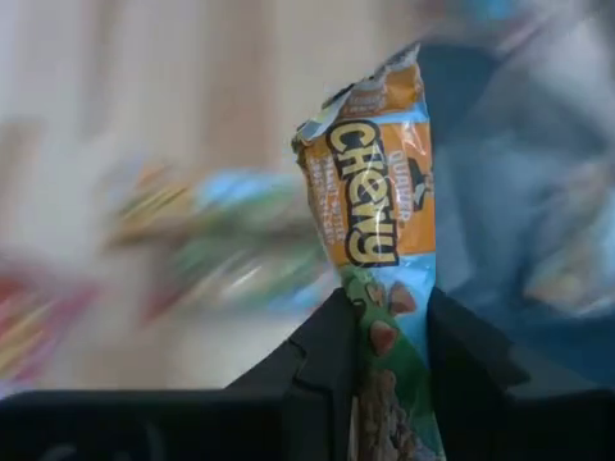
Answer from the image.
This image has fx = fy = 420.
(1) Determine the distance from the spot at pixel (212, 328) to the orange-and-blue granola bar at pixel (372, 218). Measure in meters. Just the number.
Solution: 0.133
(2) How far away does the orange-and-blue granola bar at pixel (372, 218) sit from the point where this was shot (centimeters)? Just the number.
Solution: 9.1
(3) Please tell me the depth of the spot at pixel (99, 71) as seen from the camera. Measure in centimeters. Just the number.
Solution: 23.0
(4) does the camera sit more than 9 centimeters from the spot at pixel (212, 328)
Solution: yes
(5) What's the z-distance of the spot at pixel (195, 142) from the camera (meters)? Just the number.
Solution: 0.235
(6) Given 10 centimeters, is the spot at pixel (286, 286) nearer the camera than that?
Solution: no
